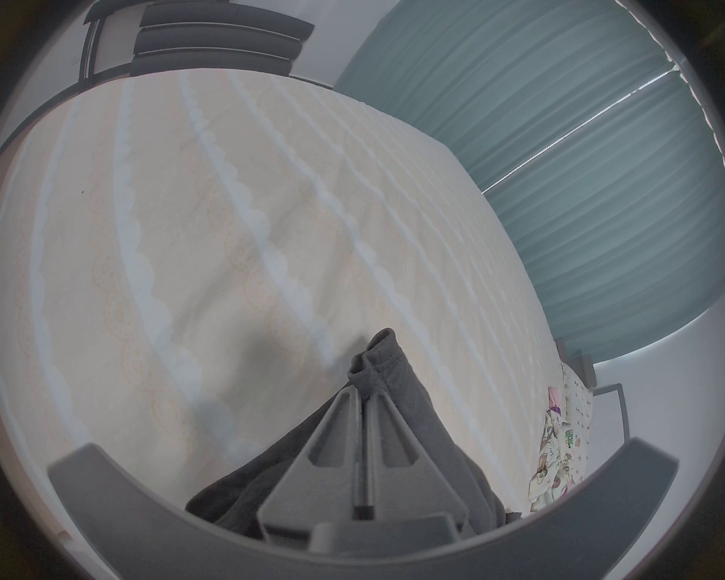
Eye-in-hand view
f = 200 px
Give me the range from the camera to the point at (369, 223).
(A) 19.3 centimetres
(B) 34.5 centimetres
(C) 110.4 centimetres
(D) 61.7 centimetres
(A)
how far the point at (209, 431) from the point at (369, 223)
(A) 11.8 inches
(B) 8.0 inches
(B)
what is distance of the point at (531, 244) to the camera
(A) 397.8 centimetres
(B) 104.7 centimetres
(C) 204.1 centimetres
(B)
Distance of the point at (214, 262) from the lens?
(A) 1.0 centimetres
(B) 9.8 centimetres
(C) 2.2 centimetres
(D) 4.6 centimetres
(B)
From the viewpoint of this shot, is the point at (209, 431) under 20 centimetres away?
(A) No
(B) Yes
(B)
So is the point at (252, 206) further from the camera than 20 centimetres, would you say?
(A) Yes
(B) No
(B)
